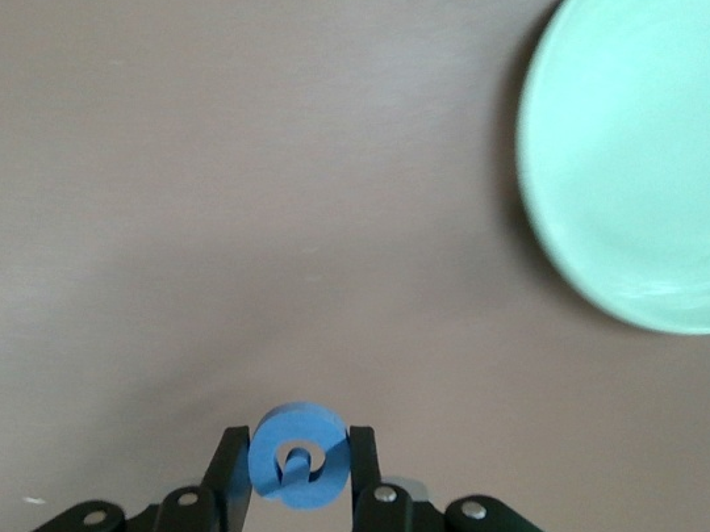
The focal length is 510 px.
Q1. Tell me how far into the scene the surface at (493, 112) sits, measured from the camera. (in metres)
A1. 0.259

Q2. Estimate how far from the lens the round blue letter at (297, 456) is. (in metres)
A2. 0.151

Q3. Is the surface at (587, 9) or is the surface at (466, 403) the farther one from the camera?
A3. surface at (466, 403)

Q4. Tell me the distance from the viewpoint to the surface at (17, 57). (in metres)
A4. 0.232

Q5. how far the round blue letter at (297, 456) from the surface at (249, 275)
(in metres)
A5. 0.126

Q6. What depth does the camera see the surface at (254, 503) at (metres)?
A6. 0.278

Q7. Depth estimate for the surface at (251, 308), please. (in metres)
A7. 0.262

Q8. Find the depth of the surface at (249, 275). (in metres)
A8. 0.259

